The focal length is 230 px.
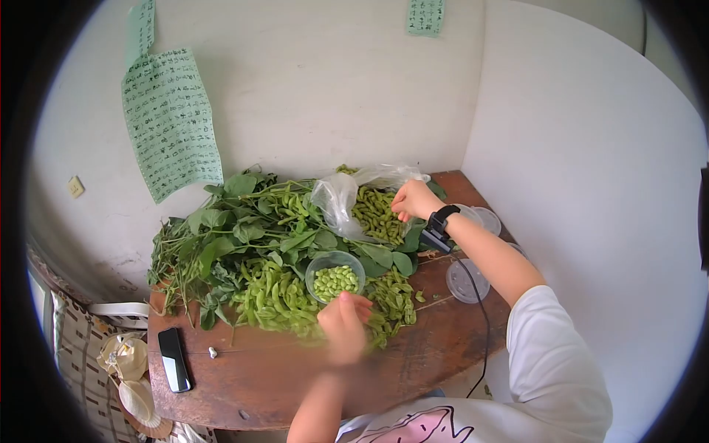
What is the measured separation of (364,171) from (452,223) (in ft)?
0.905

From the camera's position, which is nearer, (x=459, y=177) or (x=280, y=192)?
(x=280, y=192)

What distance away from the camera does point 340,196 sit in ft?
1.498

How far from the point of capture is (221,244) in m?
0.388

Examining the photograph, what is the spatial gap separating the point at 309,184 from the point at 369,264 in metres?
0.246

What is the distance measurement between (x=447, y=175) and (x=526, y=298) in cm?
59.1

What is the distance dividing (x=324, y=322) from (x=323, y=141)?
44.4 centimetres

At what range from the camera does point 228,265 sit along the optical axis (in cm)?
44.9

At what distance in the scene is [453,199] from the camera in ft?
2.290

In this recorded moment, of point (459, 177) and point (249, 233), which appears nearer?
point (249, 233)

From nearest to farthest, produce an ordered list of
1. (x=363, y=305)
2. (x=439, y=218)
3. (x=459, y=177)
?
(x=363, y=305) → (x=439, y=218) → (x=459, y=177)

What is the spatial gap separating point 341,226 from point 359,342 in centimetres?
22.3

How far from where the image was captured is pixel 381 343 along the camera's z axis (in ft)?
1.302

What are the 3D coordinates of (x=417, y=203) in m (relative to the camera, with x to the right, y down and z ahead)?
(0.090, -0.032, 0.429)

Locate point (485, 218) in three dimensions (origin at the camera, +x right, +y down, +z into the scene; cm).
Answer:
(35.9, -0.6, 64.5)

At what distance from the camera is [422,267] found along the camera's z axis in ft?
1.711

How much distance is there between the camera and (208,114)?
0.366 metres

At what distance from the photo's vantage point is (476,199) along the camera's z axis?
0.698 metres

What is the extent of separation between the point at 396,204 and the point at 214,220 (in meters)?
0.397

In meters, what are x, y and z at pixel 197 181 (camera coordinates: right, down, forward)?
(-0.477, -0.108, 0.486)

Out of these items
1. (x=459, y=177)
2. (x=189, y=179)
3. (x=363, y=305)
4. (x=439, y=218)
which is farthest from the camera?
(x=459, y=177)

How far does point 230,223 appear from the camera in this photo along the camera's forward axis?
45.0cm
